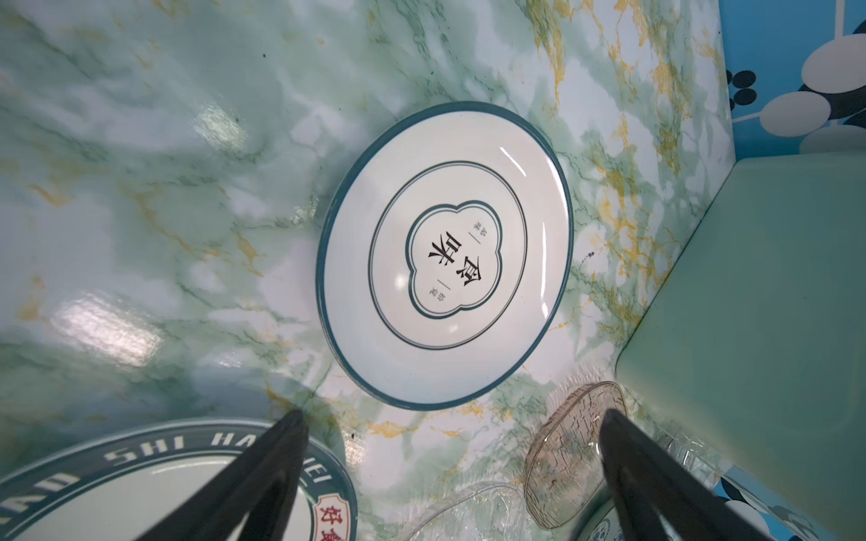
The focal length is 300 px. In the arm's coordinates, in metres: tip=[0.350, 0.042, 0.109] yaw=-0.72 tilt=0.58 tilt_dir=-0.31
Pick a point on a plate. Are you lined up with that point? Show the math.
Plate: pixel (443, 262)
Where the gripper would land: (361, 310)
Gap right in the image ≈ 0.054 m
Gap up in the image ≈ 0.018 m
Image right, in the arm's axes = (cos(yaw), sin(yaw)) = (cos(-0.72), sin(-0.72)) = (0.752, -0.659)
Image up, in the arm's axes = (-sin(yaw), cos(yaw)) = (0.659, 0.752)
Move = gap right × image right + gap up × image up = 0.054 × (0.752, -0.659) + 0.018 × (0.659, 0.752) = (0.052, -0.022) m
Target = tip + move = (0.350, 0.042) + (0.052, -0.022) = (0.402, 0.020) m
Distance to move = √(0.052² + (-0.022)²) = 0.056 m
Lined up (within 0.02 m)? 0.056 ≥ 0.02, so no
